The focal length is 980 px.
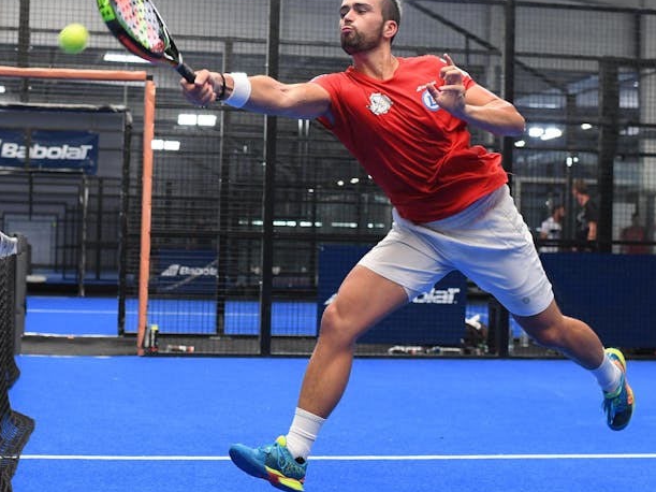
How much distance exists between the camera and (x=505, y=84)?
9.52 metres

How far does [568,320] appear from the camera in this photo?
167 inches

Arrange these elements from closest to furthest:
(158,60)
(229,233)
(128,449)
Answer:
(158,60)
(128,449)
(229,233)

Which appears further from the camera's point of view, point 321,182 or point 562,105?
point 562,105

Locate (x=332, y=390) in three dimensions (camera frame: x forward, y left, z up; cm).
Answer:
(358, -1, -53)

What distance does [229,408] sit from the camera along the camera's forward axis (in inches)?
222

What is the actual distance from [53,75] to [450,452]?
5.17 metres

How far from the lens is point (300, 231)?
31.7 feet

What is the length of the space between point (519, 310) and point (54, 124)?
14534mm

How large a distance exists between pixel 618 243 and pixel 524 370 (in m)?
1.73

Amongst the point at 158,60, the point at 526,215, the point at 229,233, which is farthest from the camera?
the point at 526,215

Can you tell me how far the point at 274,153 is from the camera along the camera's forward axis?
8977mm

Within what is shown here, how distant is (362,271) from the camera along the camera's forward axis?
3854 millimetres

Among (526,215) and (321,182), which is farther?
(526,215)

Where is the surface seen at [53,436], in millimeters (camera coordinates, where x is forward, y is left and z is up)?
(4482, 1297, -902)

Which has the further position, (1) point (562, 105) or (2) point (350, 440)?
(1) point (562, 105)

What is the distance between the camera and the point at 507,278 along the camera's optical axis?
4027 millimetres

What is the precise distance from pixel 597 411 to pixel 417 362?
300cm

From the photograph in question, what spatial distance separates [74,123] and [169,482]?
48.3ft

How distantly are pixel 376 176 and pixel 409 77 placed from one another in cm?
41

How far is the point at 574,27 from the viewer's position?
68.8ft

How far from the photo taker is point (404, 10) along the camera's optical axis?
50.1 feet

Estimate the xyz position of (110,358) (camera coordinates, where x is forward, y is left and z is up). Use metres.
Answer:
(8.22, 1.87, -0.96)
